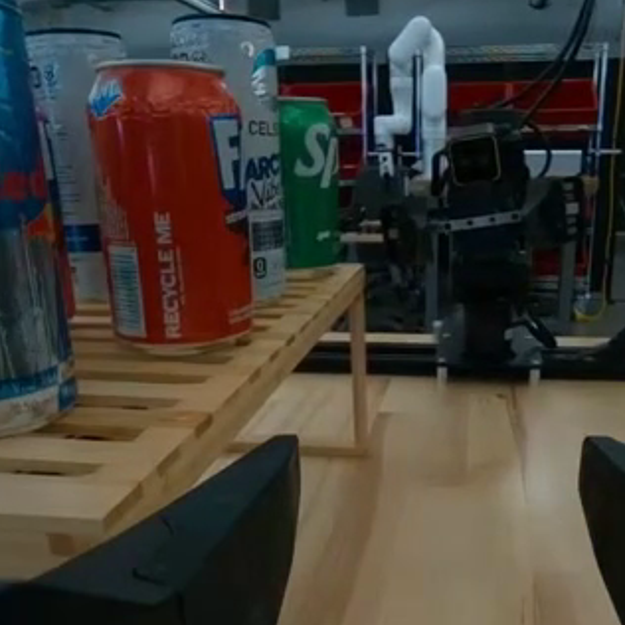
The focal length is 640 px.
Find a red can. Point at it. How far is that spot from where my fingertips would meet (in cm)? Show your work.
Where the fingertips would meet: pixel (455, 473), depth ≈ 11.0 cm
Red can: pixel (165, 123), depth ≈ 25.3 cm
Forward = object depth - fingertip depth = 25.3 - 11.0 = 14.3 cm
Right of the fingertips ≈ -10.2 cm
Down from the fingertips ≈ -11.3 cm
Straight-line distance = sqrt(forward^2 + right^2 + down^2) = sqrt(14.3^2 + (-10.2)^2 + (-11.3)^2) = 20.9 cm
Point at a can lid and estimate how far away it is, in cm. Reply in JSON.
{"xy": [178, 66], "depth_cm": 25.5}
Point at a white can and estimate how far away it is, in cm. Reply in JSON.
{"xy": [226, 40], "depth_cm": 33.1}
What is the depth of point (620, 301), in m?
4.063
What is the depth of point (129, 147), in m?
0.254
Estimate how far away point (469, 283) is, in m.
0.724
